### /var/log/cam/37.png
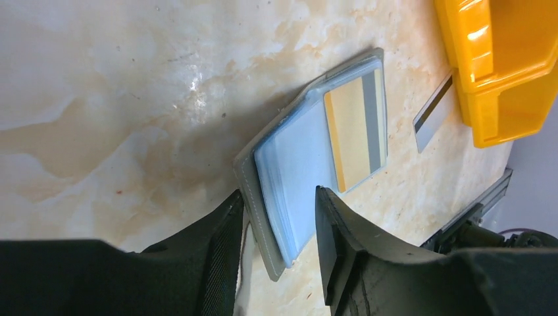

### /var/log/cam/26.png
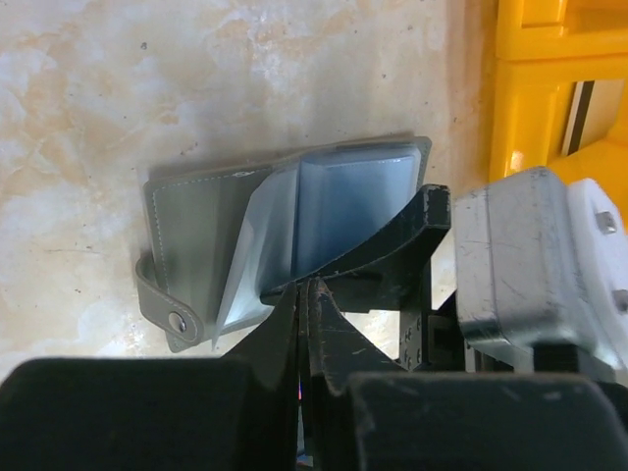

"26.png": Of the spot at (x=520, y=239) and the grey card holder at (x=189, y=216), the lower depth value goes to the spot at (x=520, y=239).
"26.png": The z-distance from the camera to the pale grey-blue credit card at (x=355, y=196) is 22.5cm.
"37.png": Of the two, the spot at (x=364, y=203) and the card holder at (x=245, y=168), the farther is the spot at (x=364, y=203).
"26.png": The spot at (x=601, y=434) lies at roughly 3.2cm from the camera.
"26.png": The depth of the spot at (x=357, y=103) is 21.9cm.
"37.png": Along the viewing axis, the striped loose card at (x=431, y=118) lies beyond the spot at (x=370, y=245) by 24.0cm.
